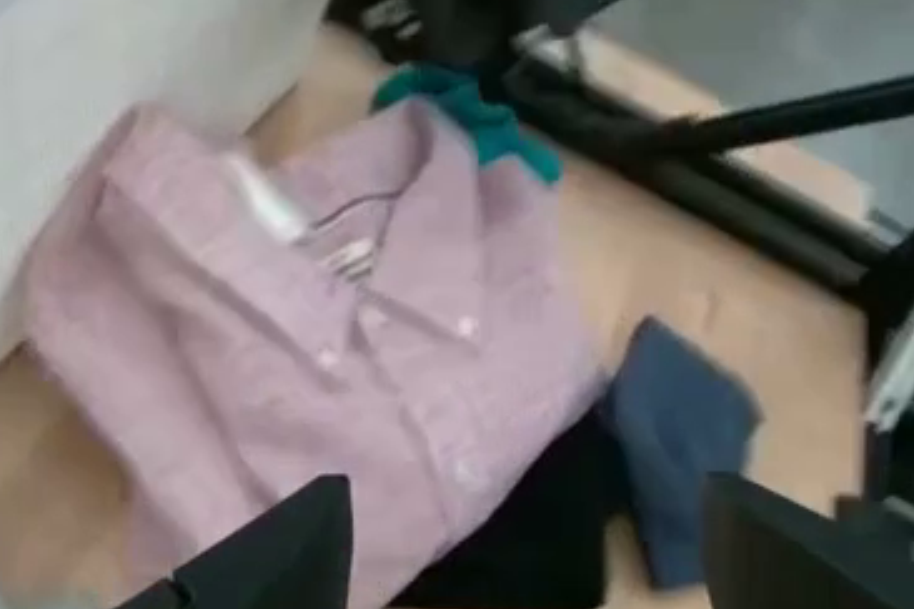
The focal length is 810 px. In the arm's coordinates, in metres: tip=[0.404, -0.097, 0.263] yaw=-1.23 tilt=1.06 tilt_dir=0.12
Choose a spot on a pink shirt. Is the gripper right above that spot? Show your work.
Pink shirt: at (339, 299)
Where the gripper would land: below the picture
Offset right in the picture: about 0.009 m
Offset up in the picture: about 0.192 m
Picture right, in the arm's axes = (cos(yaw), sin(yaw)) = (cos(-1.23), sin(-1.23)) = (0.334, -0.942)
Picture up, in the arm's axes = (-sin(yaw), cos(yaw)) = (0.942, 0.334)
Move = offset right * picture right + offset up * picture up = 0.009 * (0.334, -0.942) + 0.192 * (0.942, 0.334) = (0.184, 0.056) m
Target = tip + move = (0.404, -0.097) + (0.184, 0.056) = (0.588, -0.041) m
Length of the move = sqrt(0.184^2 + 0.056^2) = 0.192 m
Lined up (within 0.02 m)? 0.192 >= 0.02, so no
